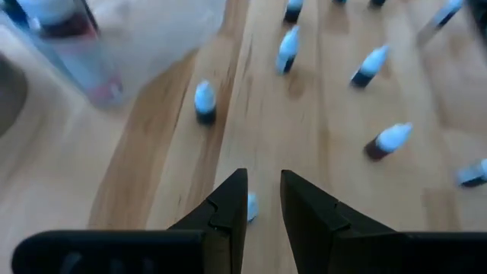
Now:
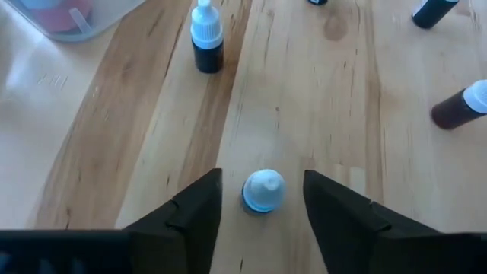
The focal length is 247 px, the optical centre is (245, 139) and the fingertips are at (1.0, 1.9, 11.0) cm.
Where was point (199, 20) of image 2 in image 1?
[201, 96]
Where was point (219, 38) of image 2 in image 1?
[213, 105]
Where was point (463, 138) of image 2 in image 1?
[387, 167]
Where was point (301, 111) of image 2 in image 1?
[272, 151]
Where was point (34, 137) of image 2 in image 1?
[82, 172]
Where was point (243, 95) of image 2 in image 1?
[231, 140]
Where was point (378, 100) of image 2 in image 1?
[326, 145]
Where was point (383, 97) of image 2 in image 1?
[331, 141]
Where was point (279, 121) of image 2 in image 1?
[257, 158]
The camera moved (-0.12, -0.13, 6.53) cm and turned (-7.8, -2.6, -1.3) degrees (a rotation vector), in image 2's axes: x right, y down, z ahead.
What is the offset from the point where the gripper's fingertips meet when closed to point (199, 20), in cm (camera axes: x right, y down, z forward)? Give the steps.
In image 1: (201, 96)
Lens distortion: small
Corrected for the turn = (201, 96) rotated by (7.8, 2.6, 1.3) degrees = (213, 60)
Disparity in y = 60 - 20 = 40 px
Pixels from centre = 60 - 139 = -79 px
Depth = (focal length * move down - pixels from centre * move ahead) / disparity = (247 * (-0.13) - (-79) * 6.53) / 40 = (-32.11 - (-515.87)) / 40 = 483.76 / 40 = 12.1 cm
Right of the camera = (x - centre x) * depth / focal length = (199 - 245) * 12.1 / 247 = -2.3 cm
Down from the camera = (y - centre y) * depth / focal length = (20 - 139) * 12.1 / 247 = -5.8 cm
From the fingertips = (right, down, depth) - fingertips = (-2.3, -5.8, 12.1) - (1.0, 1.9, 11.0) = (-3.3, -7.7, 1.1) cm
Would closing now pinch that exact spot? no
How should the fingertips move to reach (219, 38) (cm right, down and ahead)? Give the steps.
In image 1: (213, 105)
Lens distortion: small
Corrected for the turn = (213, 105) rotated by (7.8, 2.6, 1.3) degrees = (225, 69)
Disparity in y = 69 - 38 = 31 px
Pixels from centre = 69 - 139 = -70 px
Depth = (focal length * move down - pixels from centre * move ahead) / disparity = (247 * (-0.13) - (-70) * 6.53) / 31 = (-32.11 - (-457.1)) / 31 = 424.99 / 31 = 13.7 cm
Right of the camera = (x - centre x) * depth / focal length = (219 - 245) * 13.7 / 247 = -1.4 cm
Down from the camera = (y - centre y) * depth / focal length = (38 - 139) * 13.7 / 247 = -5.6 cm
From the fingertips = (right, down, depth) - fingertips = (-1.4, -5.6, 13.7) - (1.0, 1.9, 11.0) = (-2.4, -7.5, 2.7) cm
Would closing now pinch that exact spot? no
